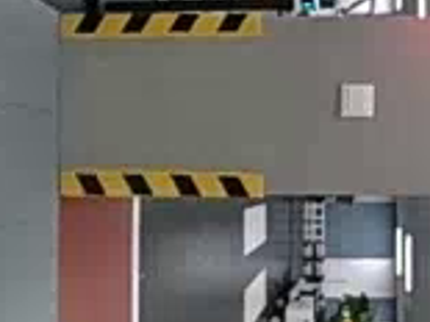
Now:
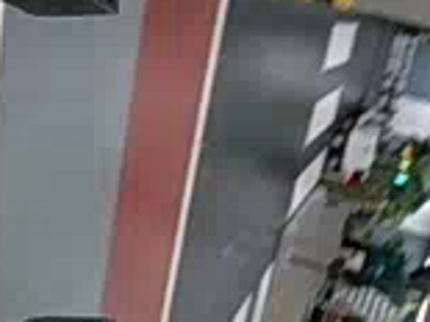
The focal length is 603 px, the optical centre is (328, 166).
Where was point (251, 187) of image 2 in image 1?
out of view
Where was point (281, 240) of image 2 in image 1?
out of view
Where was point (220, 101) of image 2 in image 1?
[150, 316]
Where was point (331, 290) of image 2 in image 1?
out of view
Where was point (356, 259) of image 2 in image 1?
out of view
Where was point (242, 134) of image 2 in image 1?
out of view
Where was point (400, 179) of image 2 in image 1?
out of view
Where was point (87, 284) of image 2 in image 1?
out of view
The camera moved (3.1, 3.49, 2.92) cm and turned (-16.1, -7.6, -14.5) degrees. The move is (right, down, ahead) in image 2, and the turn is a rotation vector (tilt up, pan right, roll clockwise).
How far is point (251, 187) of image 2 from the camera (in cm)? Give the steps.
Match in image 1: out of view, so can't triangulate
Depth ≈ 511.0 cm
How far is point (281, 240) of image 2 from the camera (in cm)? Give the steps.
Match in image 1: out of view, so can't triangulate
Depth ≈ 727.9 cm
